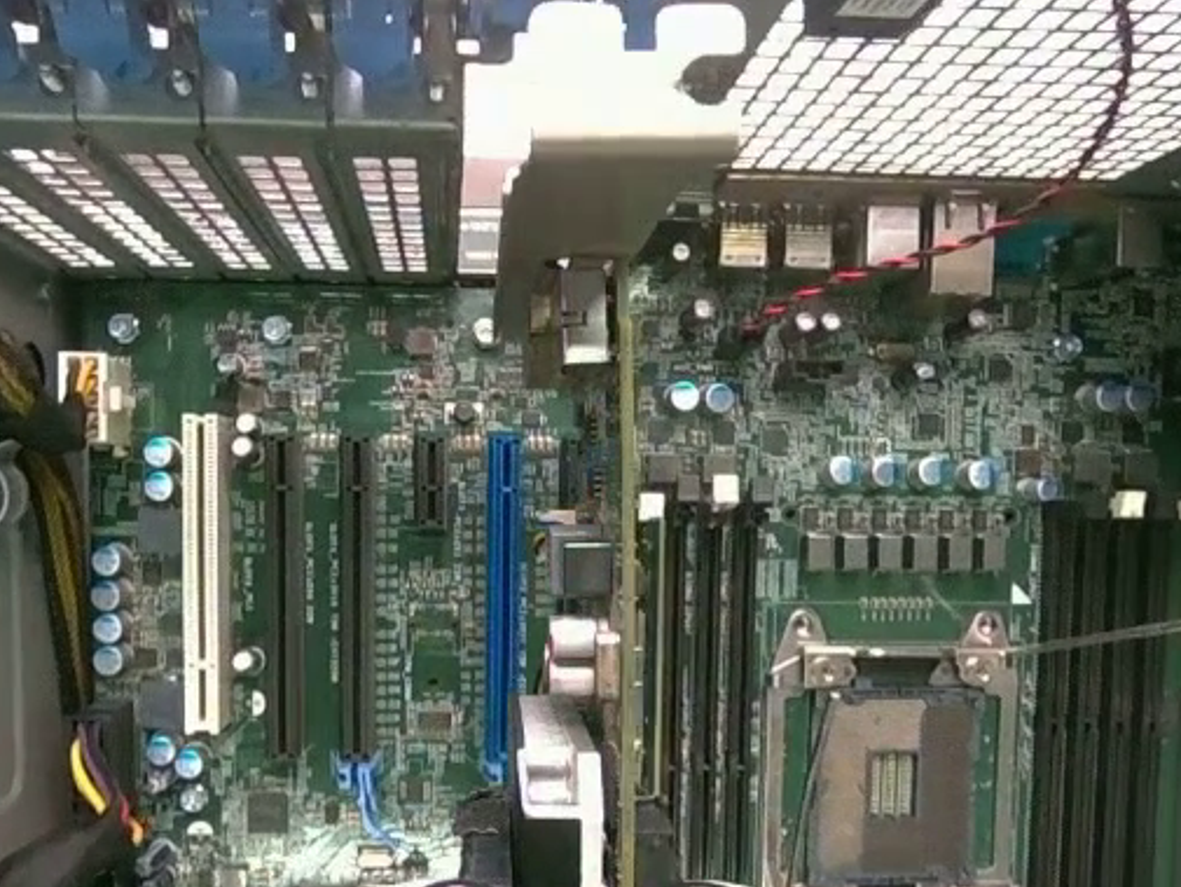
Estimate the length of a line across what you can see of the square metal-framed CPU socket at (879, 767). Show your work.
Real size ≈ 7.7 cm
Opposite edges: (762, 766), (1015, 769)
Size in the image = √((1015 - 762)² + (769 - 766)²) = 253 px
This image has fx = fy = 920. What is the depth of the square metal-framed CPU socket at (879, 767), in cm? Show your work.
Distance = focal length · real size / size in the image = 920 · 7.7 / 253 = 28.0 cm
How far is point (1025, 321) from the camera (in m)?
0.267
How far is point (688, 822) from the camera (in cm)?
26.8
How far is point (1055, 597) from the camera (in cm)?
27.0
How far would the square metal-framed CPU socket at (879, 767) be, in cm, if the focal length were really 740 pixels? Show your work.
Distance = focal length · real size / size in the image = 740 · 7.7 / 253 = 22.5 cm
